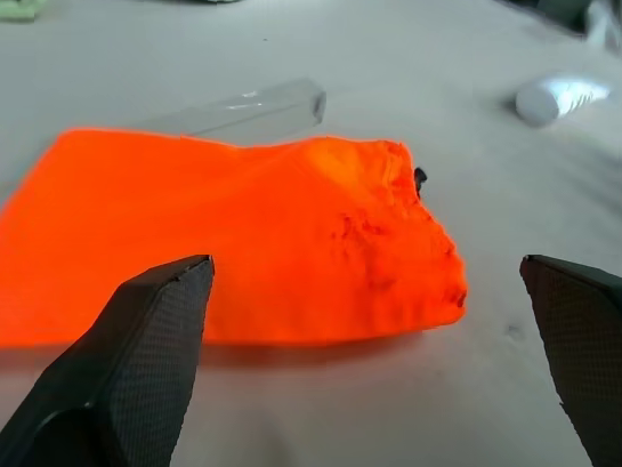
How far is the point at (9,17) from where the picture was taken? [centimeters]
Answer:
33.2 cm
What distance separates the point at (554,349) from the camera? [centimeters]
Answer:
8.9 cm
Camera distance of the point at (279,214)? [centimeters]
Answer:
19.4 cm
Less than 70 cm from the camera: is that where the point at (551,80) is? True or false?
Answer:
true
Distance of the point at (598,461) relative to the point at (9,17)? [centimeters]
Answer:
41.9 cm
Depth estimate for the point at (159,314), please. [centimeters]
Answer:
7.2 cm
